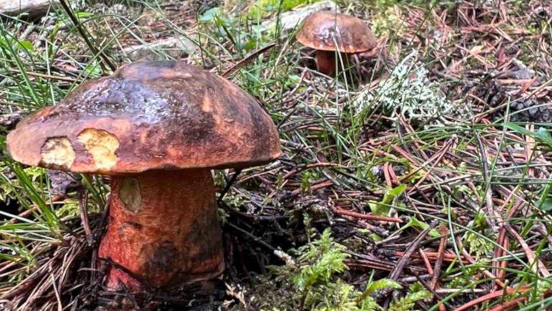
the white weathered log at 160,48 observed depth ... 73.6 centimetres
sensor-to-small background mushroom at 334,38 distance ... 77.3 centimetres
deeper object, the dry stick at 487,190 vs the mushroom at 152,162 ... the dry stick
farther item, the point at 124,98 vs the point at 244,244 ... the point at 244,244
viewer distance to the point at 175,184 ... 39.3 centimetres
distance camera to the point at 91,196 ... 46.8 centimetres
